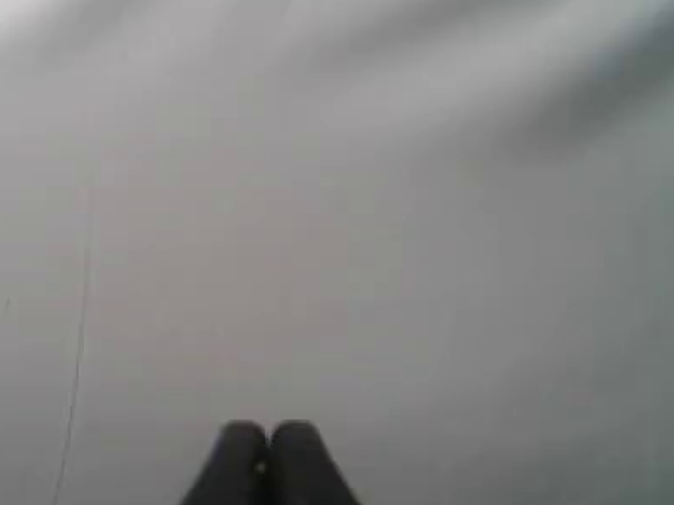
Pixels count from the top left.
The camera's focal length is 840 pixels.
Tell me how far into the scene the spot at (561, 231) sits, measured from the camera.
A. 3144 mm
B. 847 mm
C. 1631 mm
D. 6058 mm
B
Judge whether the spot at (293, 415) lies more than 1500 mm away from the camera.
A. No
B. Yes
A
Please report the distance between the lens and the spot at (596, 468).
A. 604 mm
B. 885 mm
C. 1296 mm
B
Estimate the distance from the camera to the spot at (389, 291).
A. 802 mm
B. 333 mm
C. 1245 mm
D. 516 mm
A
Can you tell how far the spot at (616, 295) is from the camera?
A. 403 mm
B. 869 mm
B
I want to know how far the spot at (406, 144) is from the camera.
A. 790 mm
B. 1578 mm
A
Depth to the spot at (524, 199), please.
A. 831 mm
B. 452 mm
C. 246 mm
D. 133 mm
A
